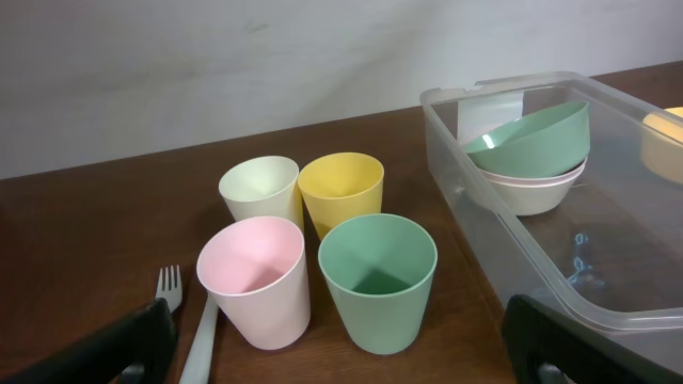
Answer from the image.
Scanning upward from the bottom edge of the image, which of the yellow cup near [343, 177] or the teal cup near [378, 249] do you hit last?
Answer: the yellow cup
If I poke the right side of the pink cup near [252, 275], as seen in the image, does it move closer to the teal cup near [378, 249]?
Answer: no
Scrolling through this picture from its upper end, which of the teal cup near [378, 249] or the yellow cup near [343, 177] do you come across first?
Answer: the yellow cup
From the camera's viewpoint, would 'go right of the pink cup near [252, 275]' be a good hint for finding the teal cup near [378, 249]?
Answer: yes
